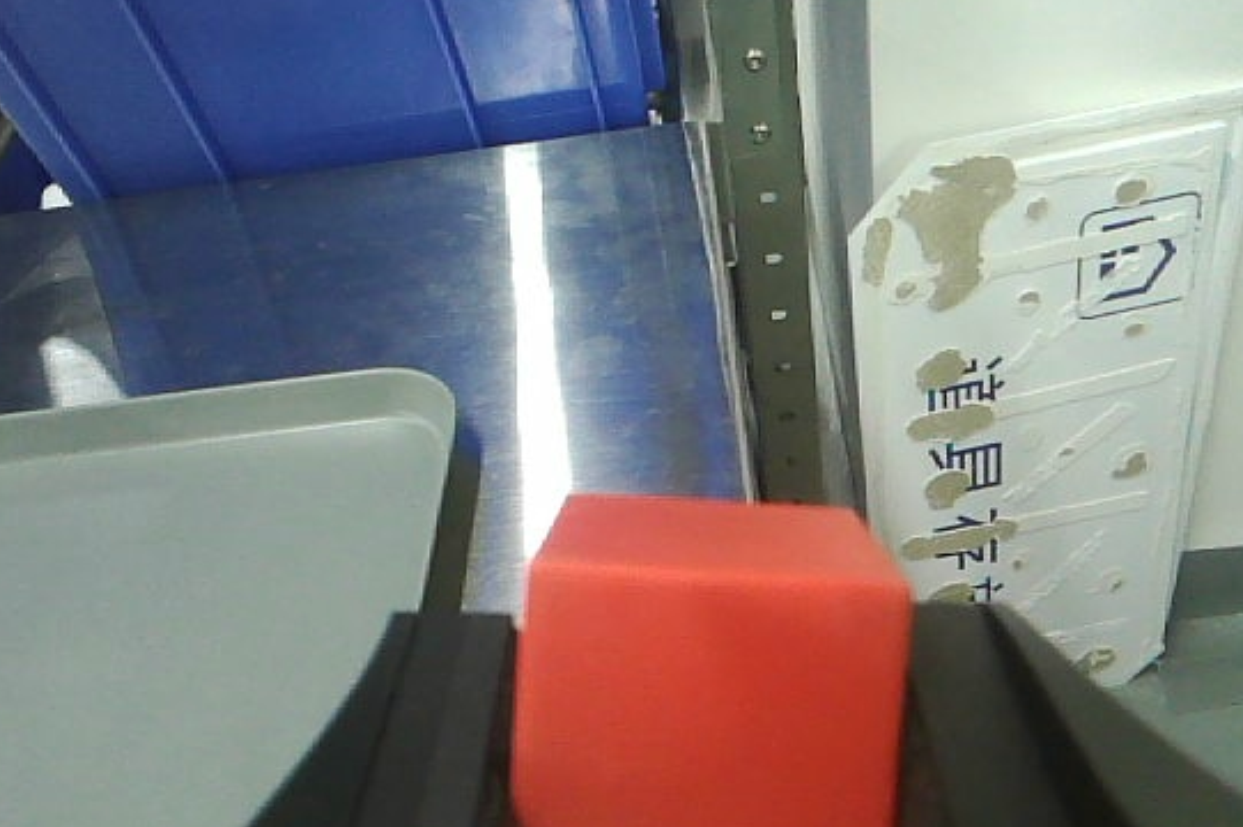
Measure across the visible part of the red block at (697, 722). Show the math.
True span ≈ 3.2 cm
Edge pixels: (515, 711), (902, 735)
Span in the image = √((902 − 515)² + (735 − 711)²) = 388 px
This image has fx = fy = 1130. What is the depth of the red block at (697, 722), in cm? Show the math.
Distance = focal length × true span / span in the image = 1130 × 3.2 / 388 = 9.3 cm
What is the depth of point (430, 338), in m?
0.460
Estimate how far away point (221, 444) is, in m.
0.416
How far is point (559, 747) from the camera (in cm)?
9.4
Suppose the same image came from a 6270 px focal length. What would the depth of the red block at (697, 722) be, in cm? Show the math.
Distance = focal length × true span / span in the image = 6270 × 3.2 / 388 = 51.7 cm
